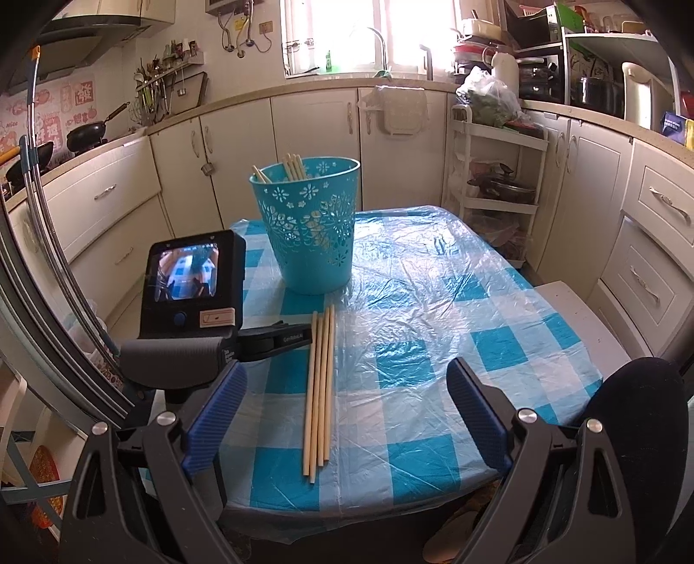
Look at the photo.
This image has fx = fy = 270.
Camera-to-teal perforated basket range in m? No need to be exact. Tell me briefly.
0.28 m or so.
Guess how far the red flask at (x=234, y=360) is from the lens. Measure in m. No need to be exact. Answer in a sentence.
I'd need a view that shows the red flask, and this one doesn't.
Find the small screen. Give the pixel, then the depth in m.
(x=191, y=278), 0.17 m
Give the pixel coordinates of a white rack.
(x=499, y=204)
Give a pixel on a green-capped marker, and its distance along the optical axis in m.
I don't see any green-capped marker in this image.
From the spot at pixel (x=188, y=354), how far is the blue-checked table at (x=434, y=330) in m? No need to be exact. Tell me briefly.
Approximately 0.25 m.
